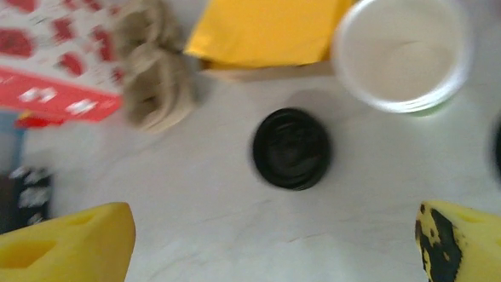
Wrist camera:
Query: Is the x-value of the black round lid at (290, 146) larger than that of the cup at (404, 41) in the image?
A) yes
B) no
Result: B
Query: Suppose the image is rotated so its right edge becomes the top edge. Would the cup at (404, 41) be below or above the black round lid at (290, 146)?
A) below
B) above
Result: B
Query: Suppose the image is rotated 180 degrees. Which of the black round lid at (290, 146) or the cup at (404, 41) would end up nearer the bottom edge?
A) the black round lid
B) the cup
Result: B
